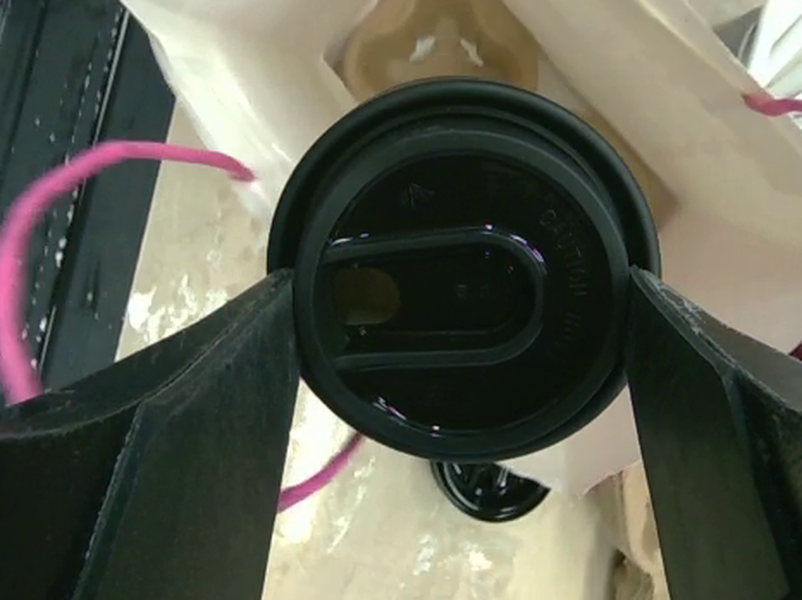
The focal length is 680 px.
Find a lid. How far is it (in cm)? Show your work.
Pixel: (460, 229)
Edges: (402, 449), (514, 89)
Apparent span = √((514 − 402)² + (449 − 89)²) = 377 px
Actual span ≈ 7.9 cm
Depth = focal length × actual span ÷ apparent span = 680 × 7.9 ÷ 377 = 14.2 cm
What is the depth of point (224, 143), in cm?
21.1
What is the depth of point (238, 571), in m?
0.096
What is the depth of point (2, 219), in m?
0.396
